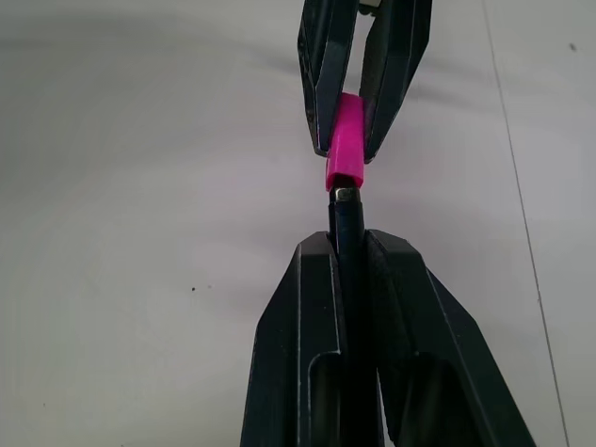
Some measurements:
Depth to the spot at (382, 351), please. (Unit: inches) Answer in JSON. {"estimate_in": 2.7}
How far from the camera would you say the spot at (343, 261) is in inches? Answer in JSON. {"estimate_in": 3.4}
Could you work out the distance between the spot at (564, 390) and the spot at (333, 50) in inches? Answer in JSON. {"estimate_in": 9.0}
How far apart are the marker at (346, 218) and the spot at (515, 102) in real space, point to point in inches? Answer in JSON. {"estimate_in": 10.5}
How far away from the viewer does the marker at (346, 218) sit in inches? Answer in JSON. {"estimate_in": 3.6}
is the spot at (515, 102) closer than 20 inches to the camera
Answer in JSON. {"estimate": true}
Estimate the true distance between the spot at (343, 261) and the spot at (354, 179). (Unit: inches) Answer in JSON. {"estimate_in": 1.0}
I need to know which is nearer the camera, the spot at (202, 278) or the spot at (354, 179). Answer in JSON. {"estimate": "spot at (354, 179)"}
